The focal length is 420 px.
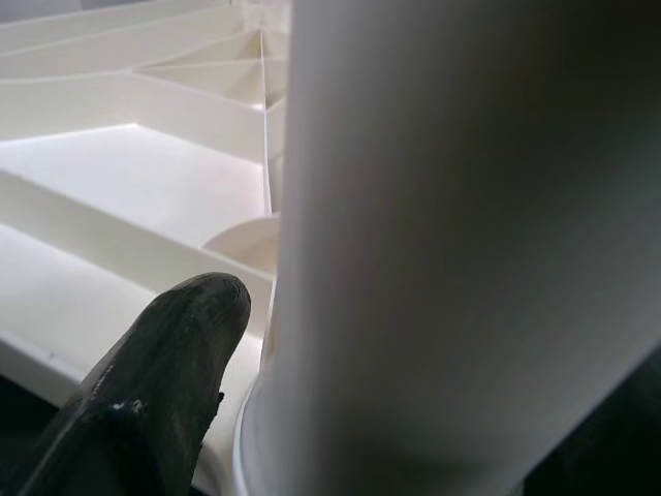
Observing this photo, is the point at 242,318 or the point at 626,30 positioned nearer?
the point at 626,30

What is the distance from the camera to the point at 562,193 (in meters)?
0.064

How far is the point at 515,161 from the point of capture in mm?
66

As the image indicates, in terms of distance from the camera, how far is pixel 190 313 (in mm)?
68

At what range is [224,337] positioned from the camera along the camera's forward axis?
3.03 inches

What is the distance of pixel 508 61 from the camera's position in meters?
0.068

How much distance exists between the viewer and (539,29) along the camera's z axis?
0.065 metres

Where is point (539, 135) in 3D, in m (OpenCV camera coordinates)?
(0.033, -0.017, 0.065)

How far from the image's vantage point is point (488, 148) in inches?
2.69

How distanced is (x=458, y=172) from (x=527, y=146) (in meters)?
0.011

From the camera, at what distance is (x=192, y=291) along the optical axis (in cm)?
7.4

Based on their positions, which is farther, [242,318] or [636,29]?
[242,318]

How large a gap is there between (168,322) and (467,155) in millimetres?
56

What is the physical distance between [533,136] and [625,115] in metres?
0.013

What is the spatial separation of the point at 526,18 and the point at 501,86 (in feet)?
0.035

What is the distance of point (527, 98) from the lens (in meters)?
0.066

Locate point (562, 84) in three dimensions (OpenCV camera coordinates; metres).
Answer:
(0.036, -0.024, 0.064)

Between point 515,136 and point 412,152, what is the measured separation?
0.066 ft

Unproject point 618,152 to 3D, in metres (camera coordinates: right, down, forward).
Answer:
(0.043, -0.014, 0.063)

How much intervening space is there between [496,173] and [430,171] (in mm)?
12
